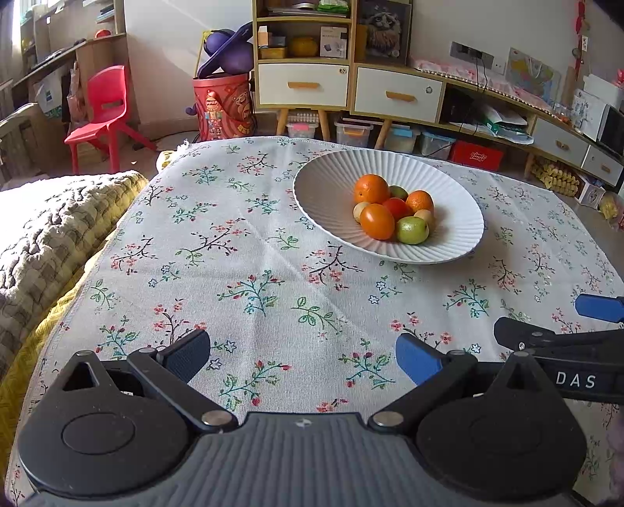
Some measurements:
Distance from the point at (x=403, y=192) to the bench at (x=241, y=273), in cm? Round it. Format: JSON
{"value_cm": 20}
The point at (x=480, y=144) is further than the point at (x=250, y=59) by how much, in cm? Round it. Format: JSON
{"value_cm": 19}
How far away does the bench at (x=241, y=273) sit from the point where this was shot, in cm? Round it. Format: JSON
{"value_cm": 25}
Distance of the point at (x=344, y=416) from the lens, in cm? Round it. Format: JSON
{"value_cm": 6}
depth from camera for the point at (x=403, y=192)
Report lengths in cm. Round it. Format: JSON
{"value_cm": 31}
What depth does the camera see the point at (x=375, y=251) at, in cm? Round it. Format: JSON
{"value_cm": 23}
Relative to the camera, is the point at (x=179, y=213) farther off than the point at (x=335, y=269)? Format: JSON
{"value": true}
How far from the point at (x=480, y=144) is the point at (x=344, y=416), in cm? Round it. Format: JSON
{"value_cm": 150}
